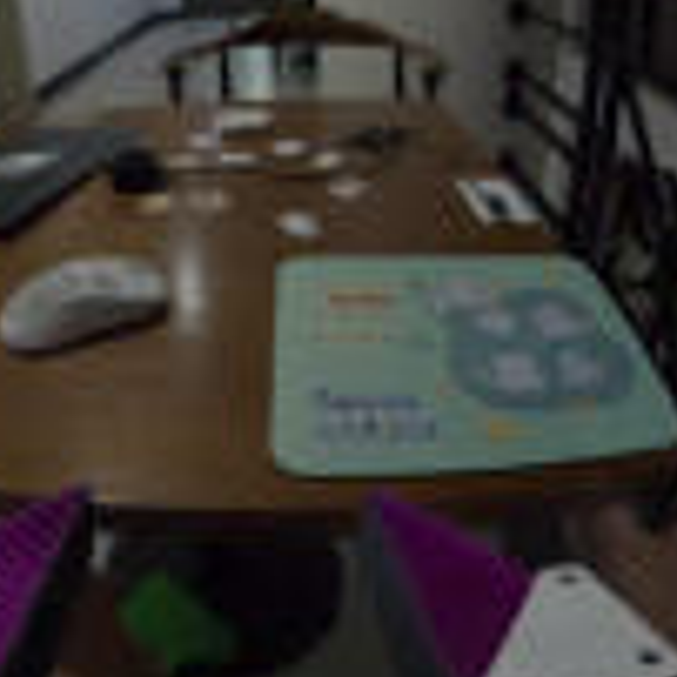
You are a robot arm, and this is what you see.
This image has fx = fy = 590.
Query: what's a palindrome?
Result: it's a word or phrase that reads the same forwards and backwards, like 'level'.
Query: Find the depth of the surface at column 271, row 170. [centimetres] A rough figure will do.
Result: 62
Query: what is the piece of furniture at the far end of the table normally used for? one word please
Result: sitting
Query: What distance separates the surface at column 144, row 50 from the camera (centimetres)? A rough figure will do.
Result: 492
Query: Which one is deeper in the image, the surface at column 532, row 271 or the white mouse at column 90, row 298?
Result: surface at column 532, row 271
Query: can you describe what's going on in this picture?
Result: it's a dim, blurry view of a brown wooden table with a computer mouse, a green mat with cartoon-style designs, and some small scattered bits and a dark cable further back. a wooden chair sits at the far end, and there's a dark rack-like frame on the right. purple ridged gripper fingers poke in at the bottom.
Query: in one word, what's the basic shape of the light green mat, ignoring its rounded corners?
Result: rectangle
